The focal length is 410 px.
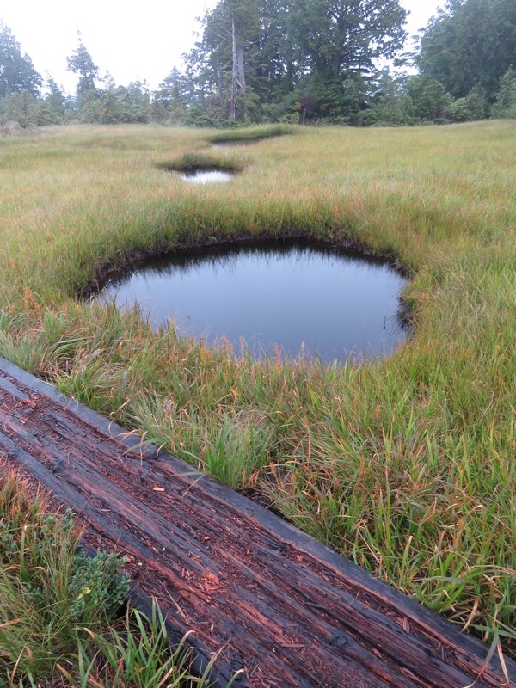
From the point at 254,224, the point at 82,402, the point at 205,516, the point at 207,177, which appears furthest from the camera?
the point at 207,177

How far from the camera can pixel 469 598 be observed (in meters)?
1.16

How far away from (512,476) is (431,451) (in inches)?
10.6

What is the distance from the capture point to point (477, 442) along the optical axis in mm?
1705

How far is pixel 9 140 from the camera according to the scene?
40.9ft

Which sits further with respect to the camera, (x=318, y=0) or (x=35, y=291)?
(x=318, y=0)

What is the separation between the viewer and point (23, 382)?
2.07 meters

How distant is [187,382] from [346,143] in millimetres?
11030

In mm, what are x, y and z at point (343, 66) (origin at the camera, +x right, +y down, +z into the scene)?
(6482, -21008, 30906)

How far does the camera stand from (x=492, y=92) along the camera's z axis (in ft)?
96.3

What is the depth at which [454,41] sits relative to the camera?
3112cm

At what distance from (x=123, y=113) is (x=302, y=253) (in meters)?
27.1

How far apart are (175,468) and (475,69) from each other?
1542 inches

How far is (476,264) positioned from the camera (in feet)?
11.5

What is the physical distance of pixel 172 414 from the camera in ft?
6.14

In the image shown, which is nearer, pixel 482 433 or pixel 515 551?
pixel 515 551

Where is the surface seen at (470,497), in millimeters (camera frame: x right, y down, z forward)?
(693, 500, 1328)

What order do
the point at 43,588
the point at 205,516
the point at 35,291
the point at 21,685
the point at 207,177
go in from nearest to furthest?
the point at 21,685 → the point at 43,588 → the point at 205,516 → the point at 35,291 → the point at 207,177

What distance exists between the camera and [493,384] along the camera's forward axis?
1.99 metres

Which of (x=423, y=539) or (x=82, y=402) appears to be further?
(x=82, y=402)

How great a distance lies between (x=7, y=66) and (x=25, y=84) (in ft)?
6.96

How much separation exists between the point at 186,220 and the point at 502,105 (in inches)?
1168

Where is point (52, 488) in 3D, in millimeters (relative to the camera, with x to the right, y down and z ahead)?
(-745, 521, 1476)
